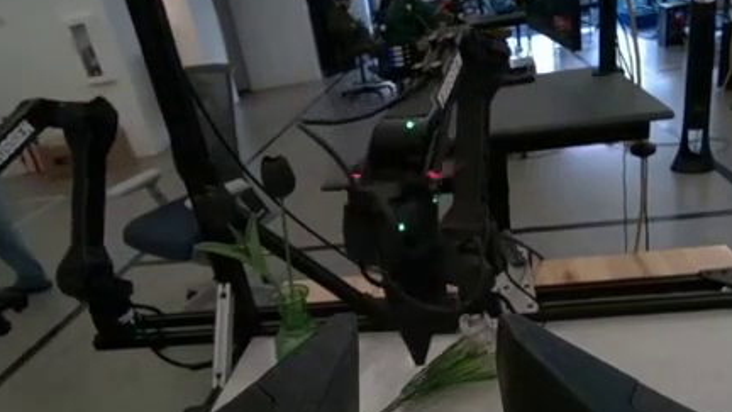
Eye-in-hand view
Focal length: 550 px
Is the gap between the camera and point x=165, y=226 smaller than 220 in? Yes
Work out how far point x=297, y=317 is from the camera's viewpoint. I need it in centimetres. 70.7 cm
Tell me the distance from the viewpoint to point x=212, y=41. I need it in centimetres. 576.8 cm
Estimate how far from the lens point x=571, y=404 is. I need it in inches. 2.8 in
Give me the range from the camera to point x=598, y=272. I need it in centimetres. 85.5 cm
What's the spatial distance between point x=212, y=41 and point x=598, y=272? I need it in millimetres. 5574 mm
